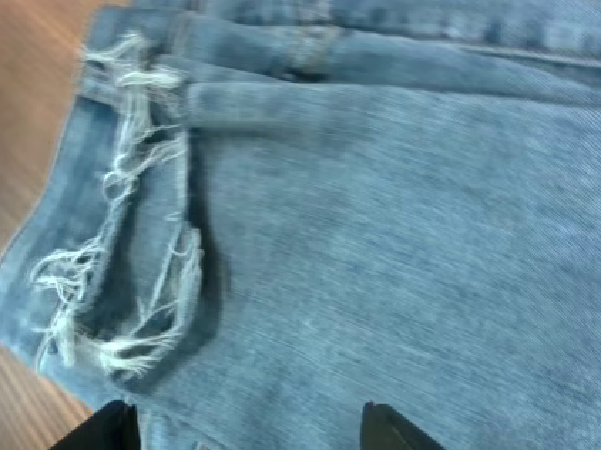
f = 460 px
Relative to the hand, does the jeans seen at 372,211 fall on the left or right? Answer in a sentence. Relative to the end effector, the jeans seen at 372,211 falls on the right.
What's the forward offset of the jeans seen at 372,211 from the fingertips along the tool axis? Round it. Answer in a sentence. Moving straight along its axis, the tool tip reaches the level of the jeans seen at 372,211 after 10 cm.
